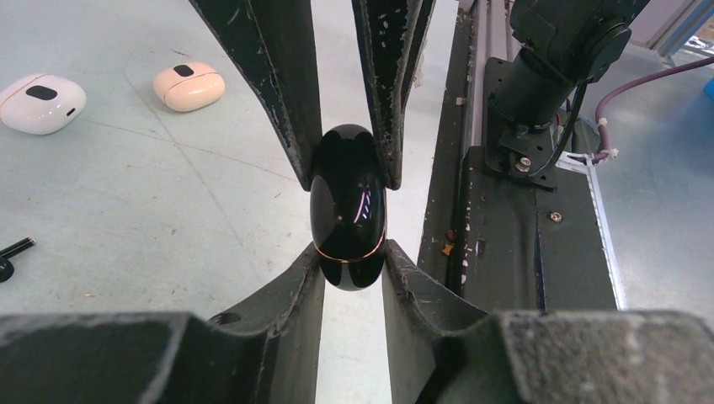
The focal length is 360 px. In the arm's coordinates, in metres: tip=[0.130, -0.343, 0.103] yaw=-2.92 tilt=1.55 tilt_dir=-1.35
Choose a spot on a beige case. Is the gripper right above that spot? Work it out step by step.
Beige case: pixel (187, 93)
Where the gripper would land: (353, 245)
Offset right in the picture: about -0.129 m
Offset up in the picture: about 0.177 m
Picture right, in the arm's axes = (cos(yaw), sin(yaw)) = (cos(-2.92), sin(-2.92)) = (-0.976, -0.220)
Picture up, in the arm's axes = (-sin(yaw), cos(yaw)) = (0.220, -0.976)
Move = offset right * picture right + offset up * picture up = -0.129 * (-0.976, -0.220) + 0.177 * (0.220, -0.976) = (0.165, -0.144) m
Goal = tip + move = (0.130, -0.343) + (0.165, -0.144) = (0.295, -0.487) m
Length of the move = sqrt(0.165^2 + (-0.144)^2) = 0.219 m
Lined up (within 0.02 m)? 0.219 >= 0.02, so no
